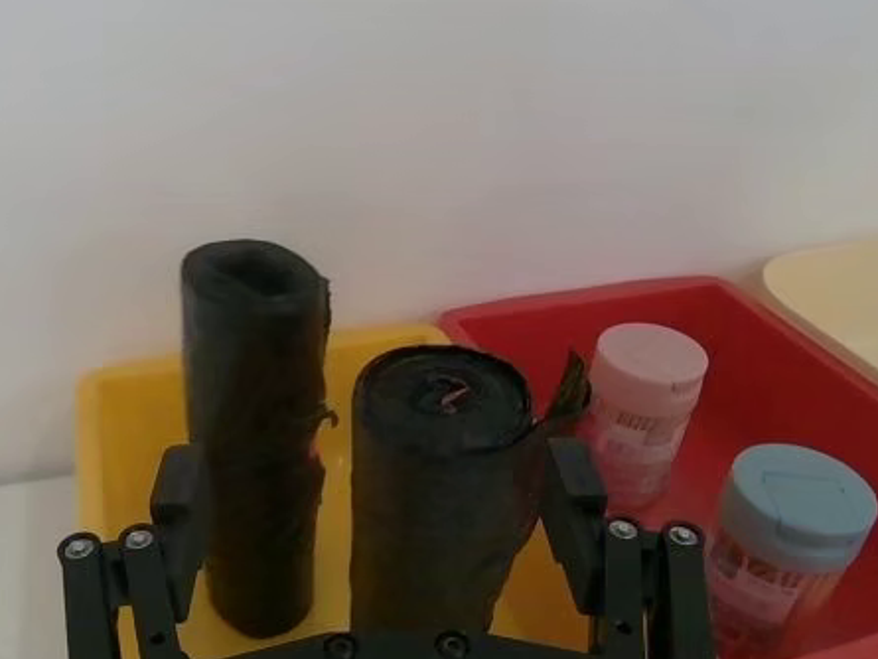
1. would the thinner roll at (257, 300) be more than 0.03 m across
Yes.
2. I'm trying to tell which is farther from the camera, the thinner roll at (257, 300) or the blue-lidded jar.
The blue-lidded jar.
